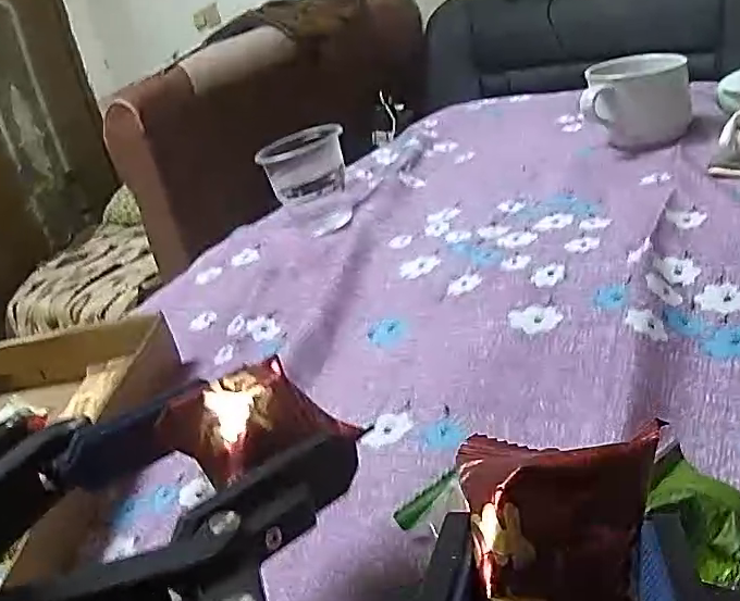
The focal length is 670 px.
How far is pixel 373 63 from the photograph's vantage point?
1.80 metres

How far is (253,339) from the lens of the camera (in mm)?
423

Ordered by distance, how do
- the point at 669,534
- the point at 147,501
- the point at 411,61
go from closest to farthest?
the point at 669,534 → the point at 147,501 → the point at 411,61

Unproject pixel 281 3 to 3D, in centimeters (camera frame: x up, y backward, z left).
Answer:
(79.4, -168.6, 27.9)

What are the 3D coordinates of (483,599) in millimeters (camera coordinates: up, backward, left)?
(-47, -98, -16)

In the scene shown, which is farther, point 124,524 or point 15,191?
point 15,191

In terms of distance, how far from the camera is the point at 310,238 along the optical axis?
1.785ft

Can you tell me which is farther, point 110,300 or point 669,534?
point 110,300

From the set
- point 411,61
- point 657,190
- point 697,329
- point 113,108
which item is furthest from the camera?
point 411,61

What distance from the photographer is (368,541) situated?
238 mm

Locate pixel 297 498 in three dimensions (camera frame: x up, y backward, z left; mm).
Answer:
(-46, -155, 19)

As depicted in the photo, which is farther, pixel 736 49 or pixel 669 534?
pixel 736 49

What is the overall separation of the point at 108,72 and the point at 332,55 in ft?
6.84

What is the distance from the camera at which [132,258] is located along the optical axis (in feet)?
7.73

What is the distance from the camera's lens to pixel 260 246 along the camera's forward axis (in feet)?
1.85

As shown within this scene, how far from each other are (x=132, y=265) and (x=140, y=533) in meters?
2.13

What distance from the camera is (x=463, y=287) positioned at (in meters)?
0.39

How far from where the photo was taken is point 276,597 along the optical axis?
0.23 meters

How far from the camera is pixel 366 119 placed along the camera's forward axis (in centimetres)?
178.9

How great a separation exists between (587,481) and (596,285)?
246mm

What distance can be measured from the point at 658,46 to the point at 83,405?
4.309ft

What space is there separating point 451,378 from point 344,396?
2.21 inches

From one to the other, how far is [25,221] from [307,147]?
317.7cm
